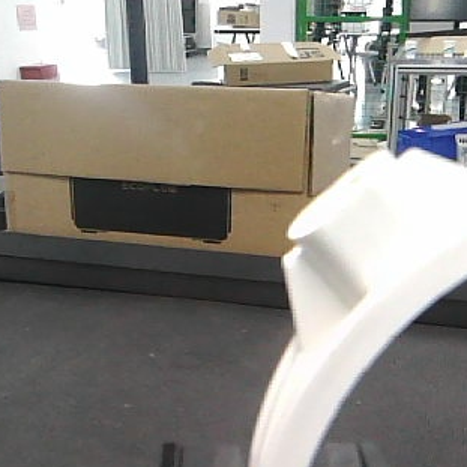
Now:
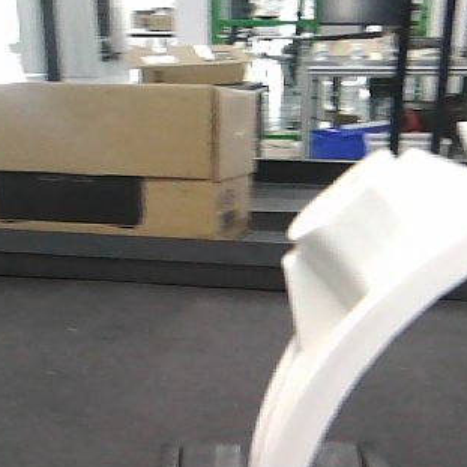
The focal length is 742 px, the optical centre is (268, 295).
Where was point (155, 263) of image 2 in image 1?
[239, 281]
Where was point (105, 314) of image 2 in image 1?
[186, 336]
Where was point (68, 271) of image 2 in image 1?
[147, 285]
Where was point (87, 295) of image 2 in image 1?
[167, 312]
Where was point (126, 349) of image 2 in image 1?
[208, 378]
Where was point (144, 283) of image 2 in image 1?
[227, 301]
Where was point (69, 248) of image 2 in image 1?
[150, 261]
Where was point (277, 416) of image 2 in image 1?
on the gripper
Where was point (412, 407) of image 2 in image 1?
out of view
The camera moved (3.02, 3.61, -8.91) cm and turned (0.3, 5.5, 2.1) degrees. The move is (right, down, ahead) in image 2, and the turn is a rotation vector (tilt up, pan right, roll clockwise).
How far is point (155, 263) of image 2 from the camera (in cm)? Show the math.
In image 1: (239, 281)
Lens distortion: small
Corrected for the turn = (239, 281) rotated by (-0.3, -5.5, -2.1) degrees = (167, 287)
Disparity in y = 287 - 263 = 24 px
Pixels from centre = 287 - 295 = -8 px
Depth = (focal length * move down - pixels from centre * move ahead) / disparity = (742 * 3.61 - (-8) * (-8.91)) / 24 = (2678.62 - 71.28) / 24 = 2607.34 / 24 = 108.6 cm
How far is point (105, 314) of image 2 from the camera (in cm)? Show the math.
In image 1: (186, 336)
Lens distortion: small
Corrected for the turn = (186, 336) rotated by (-0.3, -5.5, -2.1) degrees = (115, 345)
Disparity in y = 345 - 314 = 31 px
Pixels from centre = 345 - 295 = 50 px
Depth = (focal length * move down - pixels from centre * move ahead) / disparity = (742 * 3.61 - 50 * (-8.91)) / 31 = (2678.62 - (-445.5)) / 31 = 3124.12 / 31 = 100.8 cm
